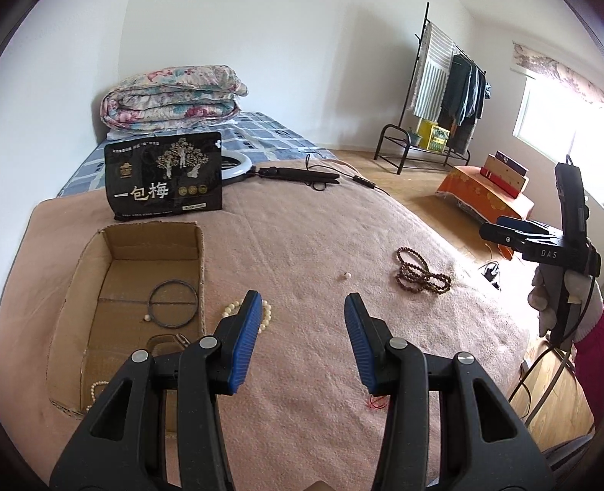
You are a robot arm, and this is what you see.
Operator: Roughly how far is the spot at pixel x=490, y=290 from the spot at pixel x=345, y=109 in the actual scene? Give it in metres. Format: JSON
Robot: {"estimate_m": 1.924}
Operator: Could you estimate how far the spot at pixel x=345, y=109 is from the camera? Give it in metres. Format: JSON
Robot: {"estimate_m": 1.807}
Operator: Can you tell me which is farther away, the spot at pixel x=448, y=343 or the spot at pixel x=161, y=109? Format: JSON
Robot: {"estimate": "spot at pixel x=161, y=109"}
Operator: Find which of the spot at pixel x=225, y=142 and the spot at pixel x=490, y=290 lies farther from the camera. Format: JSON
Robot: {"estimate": "spot at pixel x=225, y=142"}
